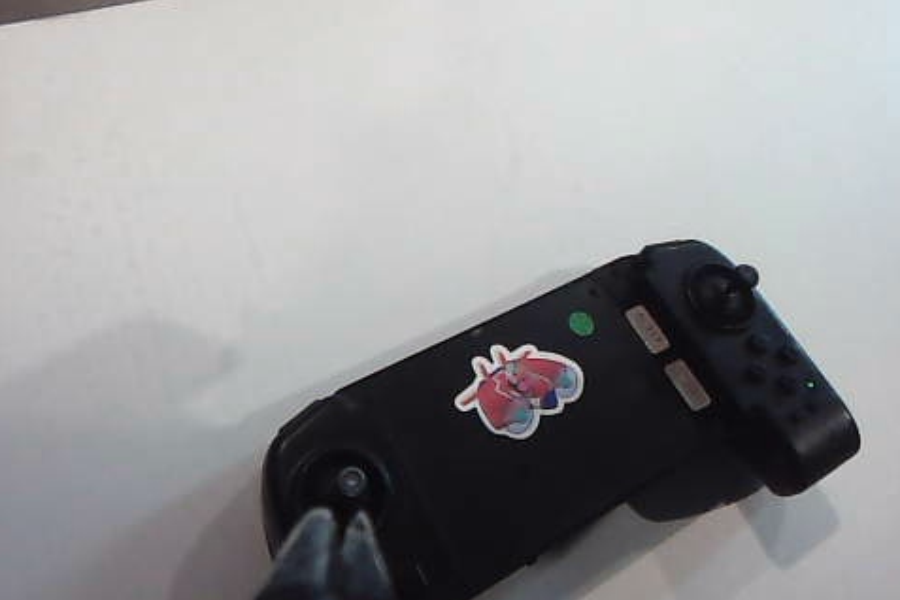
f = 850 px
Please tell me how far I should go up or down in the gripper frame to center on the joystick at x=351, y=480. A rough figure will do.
down: 13 centimetres
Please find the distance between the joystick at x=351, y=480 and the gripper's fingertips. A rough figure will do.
19 centimetres
